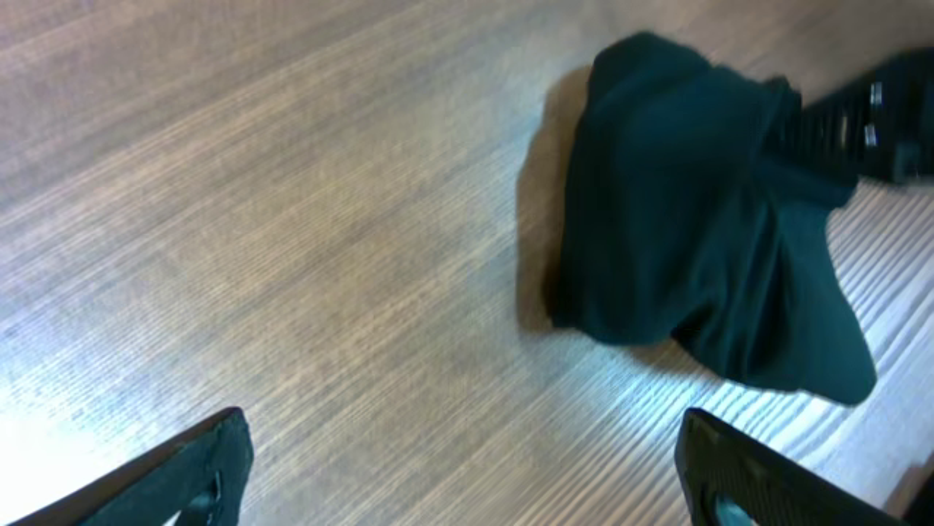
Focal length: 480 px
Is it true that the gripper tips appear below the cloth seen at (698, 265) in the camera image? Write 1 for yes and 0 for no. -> 1
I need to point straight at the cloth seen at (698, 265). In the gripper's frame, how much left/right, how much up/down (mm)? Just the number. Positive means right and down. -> [126, 42]
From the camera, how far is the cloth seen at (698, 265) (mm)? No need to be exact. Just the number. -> 258
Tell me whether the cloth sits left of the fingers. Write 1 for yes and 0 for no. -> 0
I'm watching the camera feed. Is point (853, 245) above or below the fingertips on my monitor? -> above
